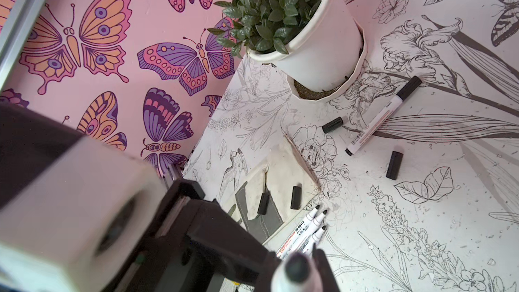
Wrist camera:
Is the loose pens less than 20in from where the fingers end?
yes
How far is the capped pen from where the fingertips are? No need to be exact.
11in
